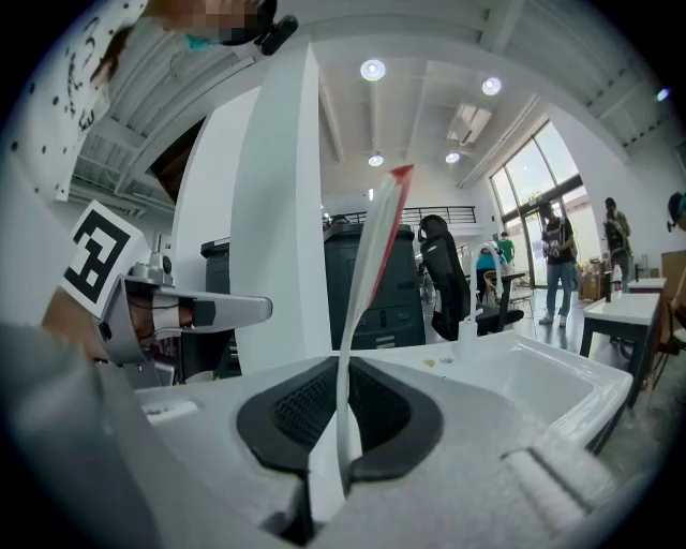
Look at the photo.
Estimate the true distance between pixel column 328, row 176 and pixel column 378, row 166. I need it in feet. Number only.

6.6

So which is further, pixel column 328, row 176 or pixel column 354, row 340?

pixel column 328, row 176

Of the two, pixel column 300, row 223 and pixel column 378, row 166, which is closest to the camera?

pixel column 300, row 223

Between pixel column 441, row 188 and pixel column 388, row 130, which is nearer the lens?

pixel column 388, row 130

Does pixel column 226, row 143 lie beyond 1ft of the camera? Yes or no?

Yes.

